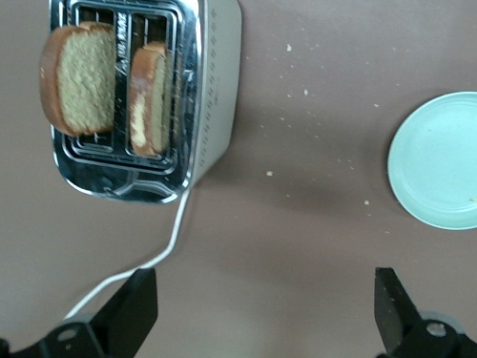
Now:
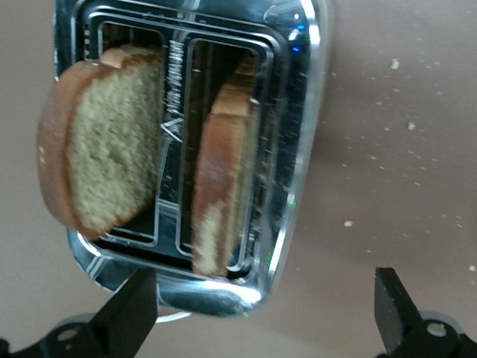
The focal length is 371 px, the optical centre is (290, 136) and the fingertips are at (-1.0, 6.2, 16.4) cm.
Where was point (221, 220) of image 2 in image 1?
[145, 104]
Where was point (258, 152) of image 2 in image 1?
[173, 80]
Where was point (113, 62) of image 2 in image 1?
[84, 26]
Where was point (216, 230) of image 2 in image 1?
[142, 111]
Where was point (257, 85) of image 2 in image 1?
[169, 37]
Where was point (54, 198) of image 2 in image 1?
[49, 99]
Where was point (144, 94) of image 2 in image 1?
[104, 50]
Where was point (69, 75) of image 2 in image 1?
[58, 30]
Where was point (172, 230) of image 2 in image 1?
[123, 138]
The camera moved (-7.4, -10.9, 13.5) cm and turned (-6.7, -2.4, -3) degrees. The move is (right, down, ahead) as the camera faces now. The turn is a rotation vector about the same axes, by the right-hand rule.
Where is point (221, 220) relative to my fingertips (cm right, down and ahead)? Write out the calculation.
In image 1: (145, 104)
Lens distortion: small
Corrected for the turn = (145, 104) rotated by (6.7, 2.4, 3) degrees = (163, 53)
Disparity in y = 53 - 220 = -167 px
Pixels from centre = 53 - 136 = -83 px
Depth = (focal length · move down - pixels from centre · move ahead) / disparity = (371 · (-10.9) - (-83) · 13.5) / (-167) = (-4043.9 - (-1120.5)) / (-167) = -2923.4 / (-167) = 17.5 cm
Right of the camera = (x - centre x) · depth / focal length = (221 - 290) · 17.5 / 371 = -3.3 cm
Down from the camera = (y - centre y) · depth / focal length = (220 - 136) · 17.5 / 371 = 4.0 cm
Offset = (right, down, depth) - fingertips = (-3.3, 4.0, 17.5) - (-1.0, 6.2, 16.4) = (-2.3, -2.2, 1.1) cm
Would closing now pinch that exact spot? no
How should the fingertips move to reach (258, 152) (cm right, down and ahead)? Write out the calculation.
In image 1: (173, 80)
Lens distortion: small
Corrected for the turn = (173, 80) rotated by (6.7, 2.4, 3) degrees = (191, 30)
Disparity in y = 30 - 152 = -122 px
Pixels from centre = 30 - 136 = -106 px
Depth = (focal length · move down - pixels from centre · move ahead) / disparity = (371 · (-10.9) - (-106) · 13.5) / (-122) = (-4043.9 - (-1431)) / (-122) = -2612.9 / (-122) = 21.4 cm
Right of the camera = (x - centre x) · depth / focal length = (258 - 290) · 21.4 / 371 = -1.8 cm
Down from the camera = (y - centre y) · depth / focal length = (152 - 136) · 21.4 / 371 = 0.9 cm
Offset = (right, down, depth) - fingertips = (-1.8, 0.9, 21.4) - (-1.0, 6.2, 16.4) = (-0.8, -5.3, 5.0) cm
Would closing now pinch that exact spot? no
